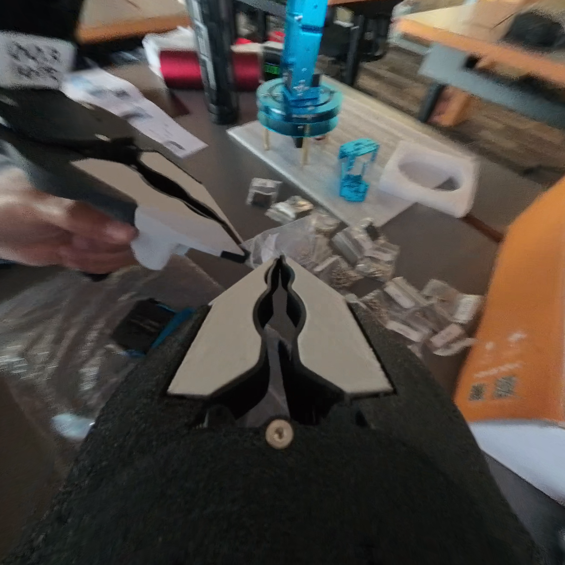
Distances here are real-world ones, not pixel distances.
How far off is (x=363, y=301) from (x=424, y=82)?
139.16 inches

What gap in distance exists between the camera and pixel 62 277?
0.248m

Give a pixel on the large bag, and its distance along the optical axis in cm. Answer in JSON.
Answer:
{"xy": [61, 321], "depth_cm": 22.3}

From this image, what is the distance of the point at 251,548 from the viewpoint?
0.038 metres

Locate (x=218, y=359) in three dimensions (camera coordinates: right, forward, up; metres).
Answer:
(-0.020, 0.073, -0.024)

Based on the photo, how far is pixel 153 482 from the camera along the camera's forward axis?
0.045 metres

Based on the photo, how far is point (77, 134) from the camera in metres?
0.136

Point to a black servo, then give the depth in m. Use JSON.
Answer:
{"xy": [140, 324], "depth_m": 0.204}

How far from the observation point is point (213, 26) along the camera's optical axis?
0.334 metres

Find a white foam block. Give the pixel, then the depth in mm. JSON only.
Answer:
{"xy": [428, 177], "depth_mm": 365}

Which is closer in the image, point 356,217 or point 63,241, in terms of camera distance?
point 63,241

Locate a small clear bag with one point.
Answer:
(269,241)

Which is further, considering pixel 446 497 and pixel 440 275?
pixel 440 275

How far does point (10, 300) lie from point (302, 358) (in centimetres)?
31.5

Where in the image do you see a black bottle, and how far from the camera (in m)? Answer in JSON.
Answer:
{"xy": [220, 61], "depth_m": 0.366}

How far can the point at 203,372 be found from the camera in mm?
69

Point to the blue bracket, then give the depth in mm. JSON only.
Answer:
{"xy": [356, 171], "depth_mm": 366}

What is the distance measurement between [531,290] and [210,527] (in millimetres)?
267

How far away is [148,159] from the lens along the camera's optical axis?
160 millimetres

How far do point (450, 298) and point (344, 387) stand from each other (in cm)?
24.9

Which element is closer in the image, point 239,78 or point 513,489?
point 513,489

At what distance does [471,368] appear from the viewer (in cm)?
20.2

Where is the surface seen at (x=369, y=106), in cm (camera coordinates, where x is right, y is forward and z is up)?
(17.7, 48.1, 35.6)
